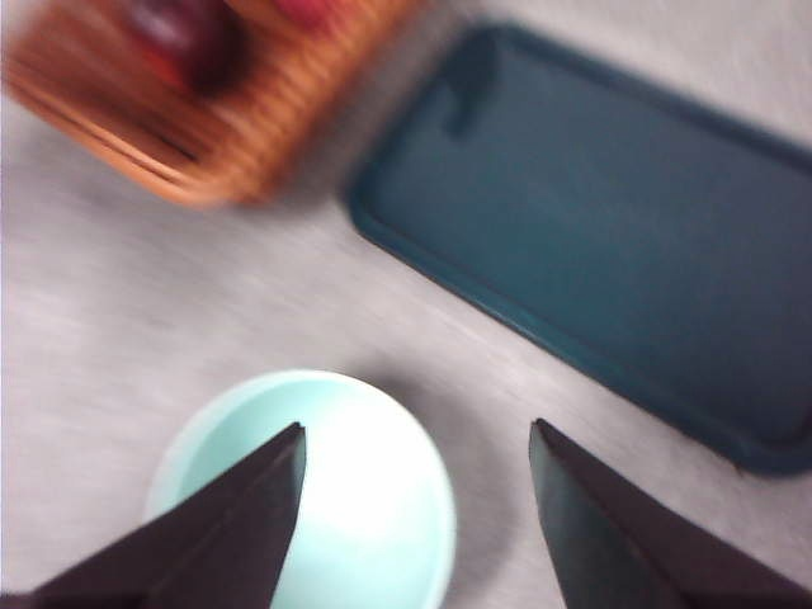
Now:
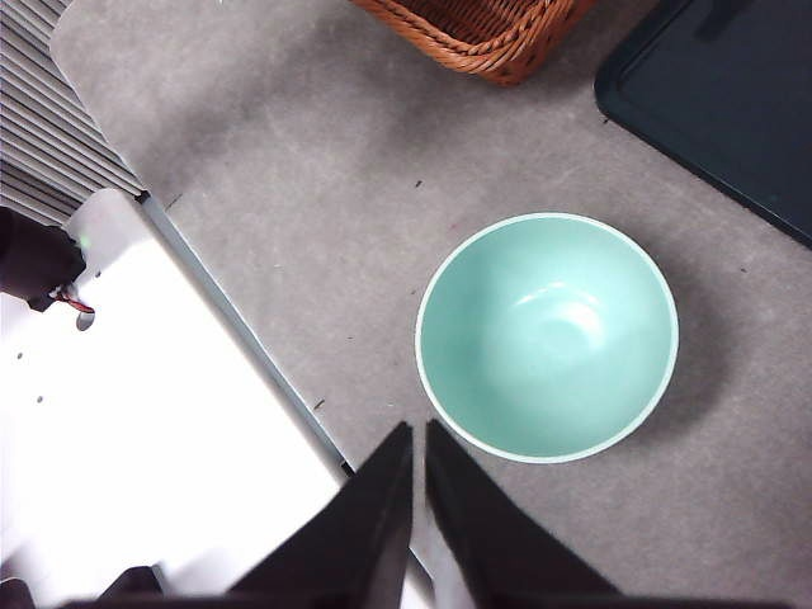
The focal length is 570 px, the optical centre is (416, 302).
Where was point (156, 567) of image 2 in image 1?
out of view
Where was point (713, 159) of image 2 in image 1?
[468, 277]
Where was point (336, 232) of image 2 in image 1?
[65, 397]
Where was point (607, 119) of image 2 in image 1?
[360, 238]
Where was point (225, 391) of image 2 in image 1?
out of view
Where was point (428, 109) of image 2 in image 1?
[165, 234]
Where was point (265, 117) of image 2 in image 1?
out of view
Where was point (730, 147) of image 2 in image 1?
[482, 263]
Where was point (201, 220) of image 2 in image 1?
out of view
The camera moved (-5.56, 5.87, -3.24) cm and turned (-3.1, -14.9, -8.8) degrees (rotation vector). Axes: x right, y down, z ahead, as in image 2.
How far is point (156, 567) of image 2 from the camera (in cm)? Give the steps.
Match in image 1: out of view, so can't triangulate
Depth ≈ 36.2 cm
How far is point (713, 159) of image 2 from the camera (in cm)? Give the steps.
Match in image 1: (468, 277)
Lens distortion: small
Corrected for the turn = (468, 277) rotated by (3.1, 14.9, 8.8) degrees = (631, 264)
Disparity in y = 264 − 159 = 105 px
Pixels from centre = 264 − 302 = -38 px
Depth = (focal length × move down − pixels from centre × move ahead) ÷ disparity = (570 × 5.87 − (-38) × (-3.24)) ÷ 105 = (3345.9 − 123.12) ÷ 105 = 3222.78 ÷ 105 = 30.7 cm
